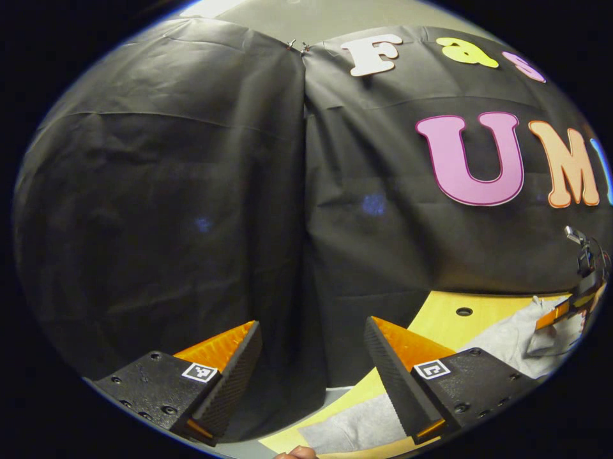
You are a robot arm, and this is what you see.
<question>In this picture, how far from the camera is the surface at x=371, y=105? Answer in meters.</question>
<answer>About 0.531 meters</answer>
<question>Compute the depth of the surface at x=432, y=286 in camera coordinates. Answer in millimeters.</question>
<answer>About 558 millimeters</answer>
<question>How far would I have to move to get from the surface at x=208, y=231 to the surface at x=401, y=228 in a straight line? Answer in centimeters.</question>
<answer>About 52.3 centimeters</answer>
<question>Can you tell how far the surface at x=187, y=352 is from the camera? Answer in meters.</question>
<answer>About 0.082 meters</answer>
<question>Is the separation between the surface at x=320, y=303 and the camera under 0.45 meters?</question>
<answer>Nope</answer>
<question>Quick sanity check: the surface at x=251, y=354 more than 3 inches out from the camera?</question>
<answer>Yep</answer>
